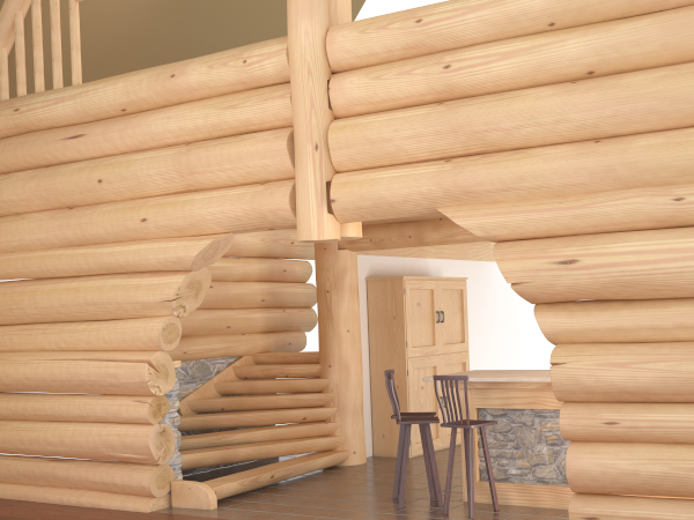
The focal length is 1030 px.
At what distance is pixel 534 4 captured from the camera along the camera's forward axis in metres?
8.12

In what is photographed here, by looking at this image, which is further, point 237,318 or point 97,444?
point 237,318

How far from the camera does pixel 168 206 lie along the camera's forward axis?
33.5 ft

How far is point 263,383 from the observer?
13.1 m

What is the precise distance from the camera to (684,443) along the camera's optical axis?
741 cm

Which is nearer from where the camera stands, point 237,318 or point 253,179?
point 253,179

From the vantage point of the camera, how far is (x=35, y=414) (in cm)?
1127

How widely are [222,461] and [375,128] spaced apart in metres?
4.56

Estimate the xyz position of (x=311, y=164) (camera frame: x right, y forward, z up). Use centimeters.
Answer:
(-31, 915, 84)

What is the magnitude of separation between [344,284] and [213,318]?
5.62ft

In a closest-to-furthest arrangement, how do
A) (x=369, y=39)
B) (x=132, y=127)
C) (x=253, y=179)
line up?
(x=369, y=39) → (x=253, y=179) → (x=132, y=127)

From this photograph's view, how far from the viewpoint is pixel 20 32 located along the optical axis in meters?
11.8

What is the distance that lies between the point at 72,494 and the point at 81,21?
5710 mm

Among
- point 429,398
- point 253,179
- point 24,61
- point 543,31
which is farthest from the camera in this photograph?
point 429,398

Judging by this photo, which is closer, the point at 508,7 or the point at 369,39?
the point at 508,7

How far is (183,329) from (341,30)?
486cm

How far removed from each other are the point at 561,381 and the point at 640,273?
3.39ft

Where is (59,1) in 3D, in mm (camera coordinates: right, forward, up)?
(-3373, 12318, 3024)

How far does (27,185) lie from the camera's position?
11.4 meters

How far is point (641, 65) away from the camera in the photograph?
7.77m

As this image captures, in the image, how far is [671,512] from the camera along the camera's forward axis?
7360 millimetres

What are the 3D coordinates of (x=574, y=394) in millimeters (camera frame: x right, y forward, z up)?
(1752, 7834, -1038)

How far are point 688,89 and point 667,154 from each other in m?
0.47
